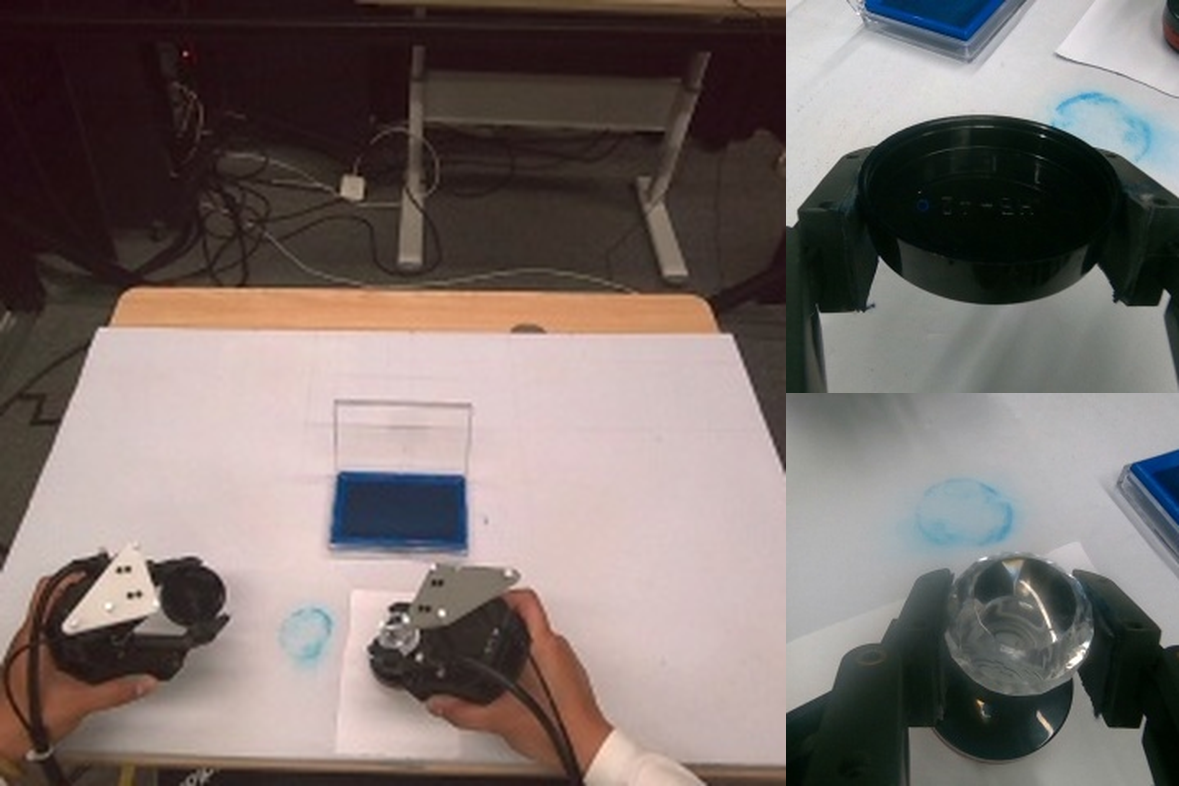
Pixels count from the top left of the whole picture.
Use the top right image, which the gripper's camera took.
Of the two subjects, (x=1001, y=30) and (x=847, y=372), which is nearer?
(x=847, y=372)

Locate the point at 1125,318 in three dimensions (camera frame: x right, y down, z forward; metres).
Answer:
(0.052, 0.044, 0.132)

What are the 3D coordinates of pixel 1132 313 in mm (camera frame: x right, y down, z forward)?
(54, 43, 132)

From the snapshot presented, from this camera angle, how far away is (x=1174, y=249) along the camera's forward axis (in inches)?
2.60

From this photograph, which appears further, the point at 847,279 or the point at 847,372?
the point at 847,372

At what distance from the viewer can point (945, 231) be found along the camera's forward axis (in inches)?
3.20

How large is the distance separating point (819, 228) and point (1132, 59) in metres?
0.19

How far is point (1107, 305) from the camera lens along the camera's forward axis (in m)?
0.13

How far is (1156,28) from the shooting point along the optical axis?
0.678 feet

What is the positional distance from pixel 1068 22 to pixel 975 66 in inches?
2.55

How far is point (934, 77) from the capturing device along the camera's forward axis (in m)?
0.21

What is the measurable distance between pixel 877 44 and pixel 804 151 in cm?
8.9

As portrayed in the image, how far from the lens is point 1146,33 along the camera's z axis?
20.5 centimetres

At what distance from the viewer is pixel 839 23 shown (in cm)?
24.4

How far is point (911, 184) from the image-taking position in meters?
0.09

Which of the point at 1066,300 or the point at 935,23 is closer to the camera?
the point at 1066,300

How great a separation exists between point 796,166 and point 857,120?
4.1cm
